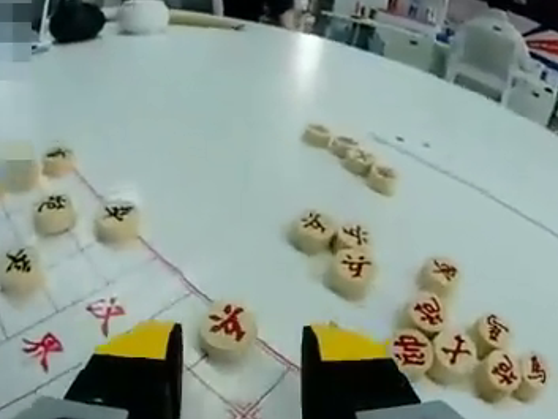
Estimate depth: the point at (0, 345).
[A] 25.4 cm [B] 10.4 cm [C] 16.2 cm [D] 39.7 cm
[B] 10.4 cm
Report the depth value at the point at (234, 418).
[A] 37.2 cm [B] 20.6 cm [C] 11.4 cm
[C] 11.4 cm
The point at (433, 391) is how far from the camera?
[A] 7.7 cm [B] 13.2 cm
[B] 13.2 cm
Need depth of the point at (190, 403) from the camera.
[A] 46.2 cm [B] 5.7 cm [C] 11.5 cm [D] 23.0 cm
[C] 11.5 cm
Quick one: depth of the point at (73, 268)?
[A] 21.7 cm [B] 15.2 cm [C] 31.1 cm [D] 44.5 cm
[B] 15.2 cm
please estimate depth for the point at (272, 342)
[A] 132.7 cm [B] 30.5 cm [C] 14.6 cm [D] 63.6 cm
[C] 14.6 cm
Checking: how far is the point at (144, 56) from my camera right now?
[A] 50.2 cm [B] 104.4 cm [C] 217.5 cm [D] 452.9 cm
[A] 50.2 cm
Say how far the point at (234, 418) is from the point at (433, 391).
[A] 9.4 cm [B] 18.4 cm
[A] 9.4 cm
